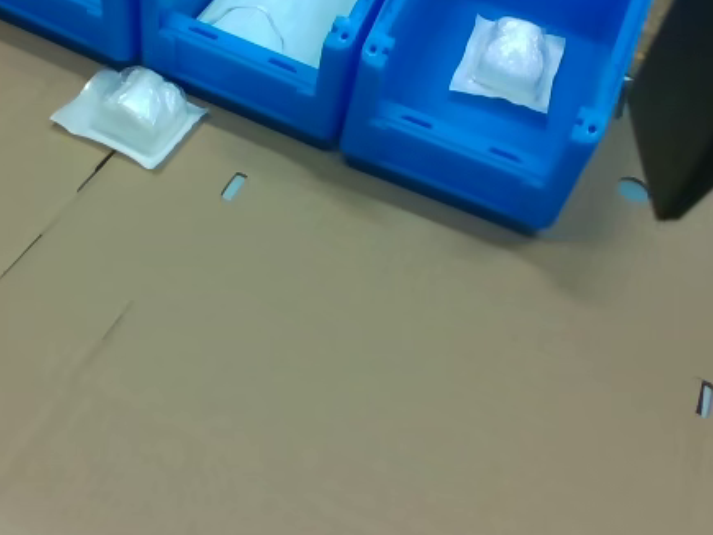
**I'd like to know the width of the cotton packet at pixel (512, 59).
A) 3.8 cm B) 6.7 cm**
B

